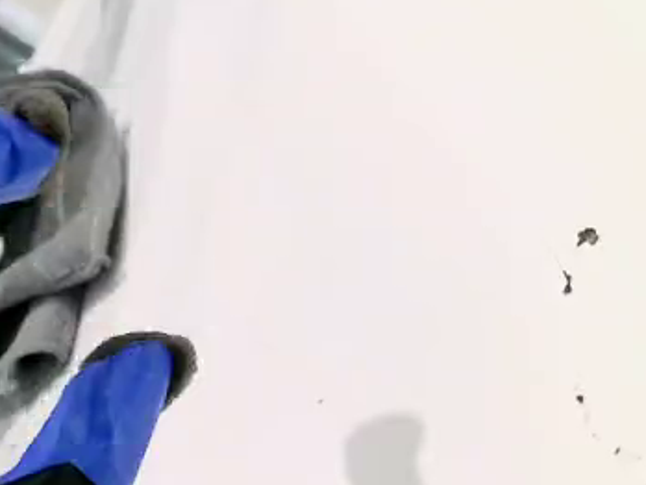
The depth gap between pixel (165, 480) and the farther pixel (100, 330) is 7.6cm.
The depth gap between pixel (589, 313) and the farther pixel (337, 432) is 3.5cm.
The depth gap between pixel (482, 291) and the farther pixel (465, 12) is 4.3cm.
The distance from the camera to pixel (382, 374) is 17.0cm.
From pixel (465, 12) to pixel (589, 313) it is 9.1cm.
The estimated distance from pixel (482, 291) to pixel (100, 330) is 17.6cm.
